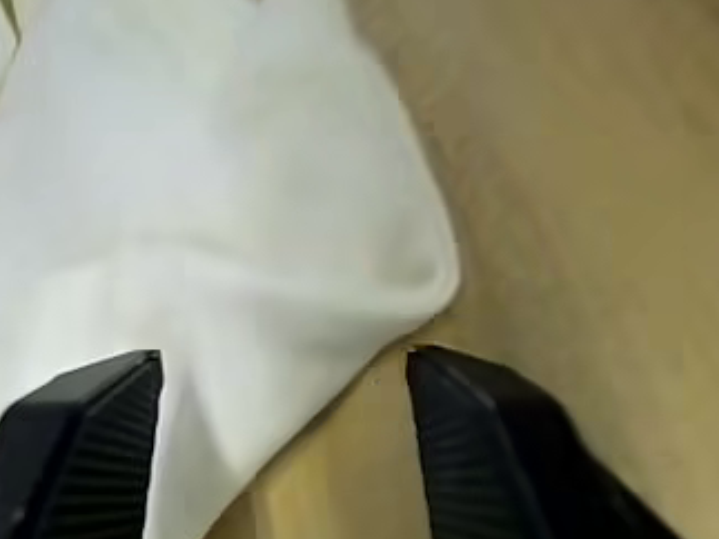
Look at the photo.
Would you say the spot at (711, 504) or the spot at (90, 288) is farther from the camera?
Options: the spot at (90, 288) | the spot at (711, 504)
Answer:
the spot at (90, 288)
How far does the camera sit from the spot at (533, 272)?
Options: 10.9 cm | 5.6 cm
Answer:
10.9 cm
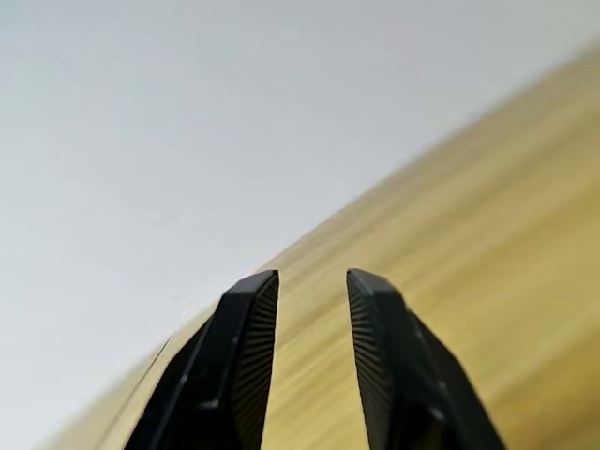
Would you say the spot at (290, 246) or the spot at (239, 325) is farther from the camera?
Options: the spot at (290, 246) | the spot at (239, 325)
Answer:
the spot at (290, 246)
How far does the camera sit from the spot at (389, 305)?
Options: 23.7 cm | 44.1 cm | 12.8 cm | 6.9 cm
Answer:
6.9 cm
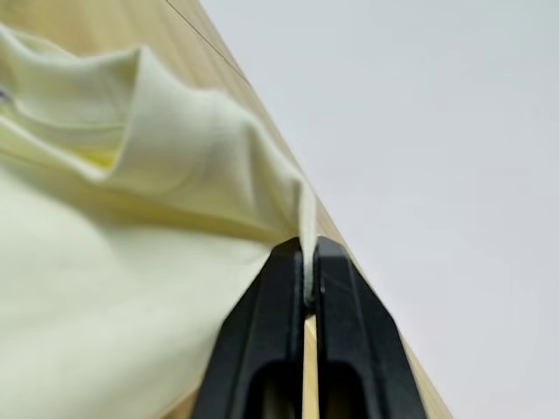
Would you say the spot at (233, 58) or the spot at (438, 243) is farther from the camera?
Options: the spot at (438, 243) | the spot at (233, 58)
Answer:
the spot at (233, 58)
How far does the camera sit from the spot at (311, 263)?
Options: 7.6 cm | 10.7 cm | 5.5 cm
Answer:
7.6 cm
